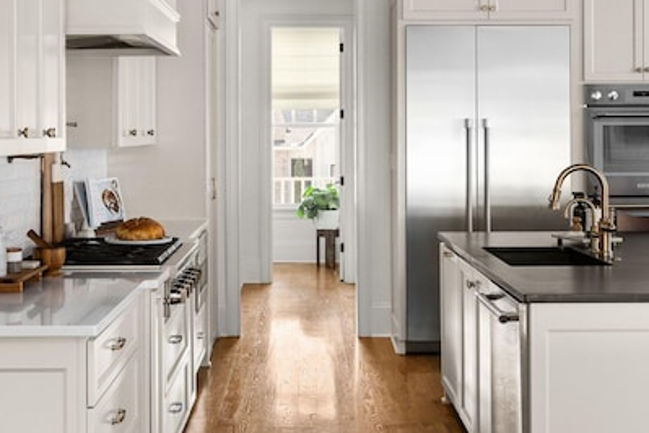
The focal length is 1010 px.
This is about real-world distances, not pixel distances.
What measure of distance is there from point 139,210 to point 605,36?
2.95 metres

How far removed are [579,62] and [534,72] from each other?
301mm

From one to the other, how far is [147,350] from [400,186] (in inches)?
115

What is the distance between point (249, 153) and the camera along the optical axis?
895cm

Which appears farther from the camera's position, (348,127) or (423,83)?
(348,127)

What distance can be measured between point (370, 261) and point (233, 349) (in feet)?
3.48

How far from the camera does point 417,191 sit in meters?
6.04

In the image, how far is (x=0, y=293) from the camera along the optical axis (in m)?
3.01

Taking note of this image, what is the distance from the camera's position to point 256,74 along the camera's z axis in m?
8.94

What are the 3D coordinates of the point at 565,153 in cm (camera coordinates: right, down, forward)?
(144, -37, 605)

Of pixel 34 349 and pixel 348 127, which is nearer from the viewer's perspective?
pixel 34 349

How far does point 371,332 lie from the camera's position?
21.9ft

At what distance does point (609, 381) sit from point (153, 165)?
3.43 meters

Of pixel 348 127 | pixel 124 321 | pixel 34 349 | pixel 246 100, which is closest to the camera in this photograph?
pixel 34 349

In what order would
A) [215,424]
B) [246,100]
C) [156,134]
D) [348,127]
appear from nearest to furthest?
[215,424] < [156,134] < [348,127] < [246,100]

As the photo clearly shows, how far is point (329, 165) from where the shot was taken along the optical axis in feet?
35.6

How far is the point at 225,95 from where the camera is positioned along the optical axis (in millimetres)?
6608

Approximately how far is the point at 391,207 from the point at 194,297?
2087mm

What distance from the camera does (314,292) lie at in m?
8.86

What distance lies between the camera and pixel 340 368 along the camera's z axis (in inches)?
227

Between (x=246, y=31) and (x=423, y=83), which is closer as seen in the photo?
(x=423, y=83)

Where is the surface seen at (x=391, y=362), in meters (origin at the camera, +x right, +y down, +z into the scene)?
(0.39, 0.85, 5.91)

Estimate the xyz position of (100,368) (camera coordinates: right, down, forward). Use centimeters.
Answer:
(-59, 40, 265)
